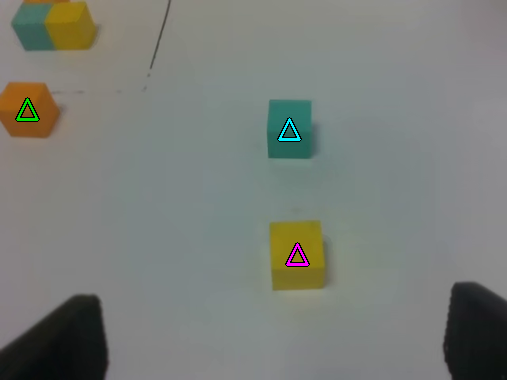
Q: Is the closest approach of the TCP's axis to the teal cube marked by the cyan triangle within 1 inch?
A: no
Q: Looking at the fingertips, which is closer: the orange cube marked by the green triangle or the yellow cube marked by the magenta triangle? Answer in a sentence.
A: The yellow cube is closer.
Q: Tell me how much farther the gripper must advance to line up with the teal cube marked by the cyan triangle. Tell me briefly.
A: Approximately 13 inches.
